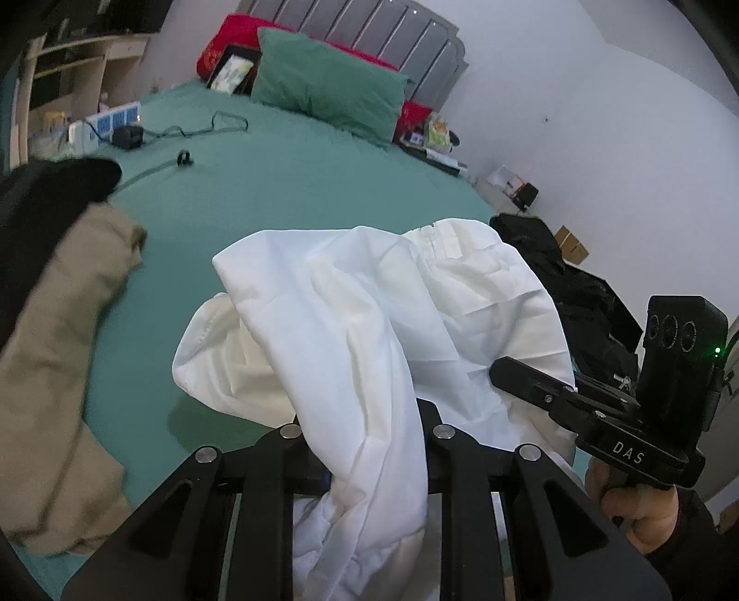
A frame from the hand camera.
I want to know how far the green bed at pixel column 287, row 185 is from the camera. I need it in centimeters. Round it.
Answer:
46 cm.
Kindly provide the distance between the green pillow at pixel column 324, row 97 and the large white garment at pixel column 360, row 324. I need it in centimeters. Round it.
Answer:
113 cm.
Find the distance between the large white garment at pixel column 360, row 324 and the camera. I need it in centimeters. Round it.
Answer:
9 cm.
